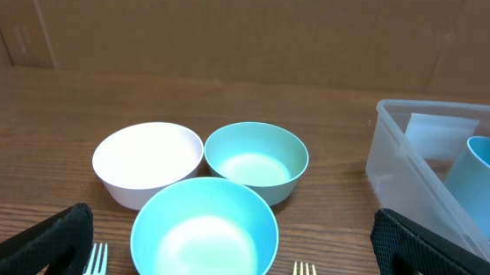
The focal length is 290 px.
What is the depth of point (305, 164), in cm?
32.2
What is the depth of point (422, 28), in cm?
54.2
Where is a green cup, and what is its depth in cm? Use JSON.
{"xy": [256, 155], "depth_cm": 38.6}
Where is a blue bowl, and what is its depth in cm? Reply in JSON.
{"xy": [204, 232], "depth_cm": 27.8}
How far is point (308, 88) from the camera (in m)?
0.607
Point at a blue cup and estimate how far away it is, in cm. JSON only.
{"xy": [481, 177], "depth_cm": 25.9}
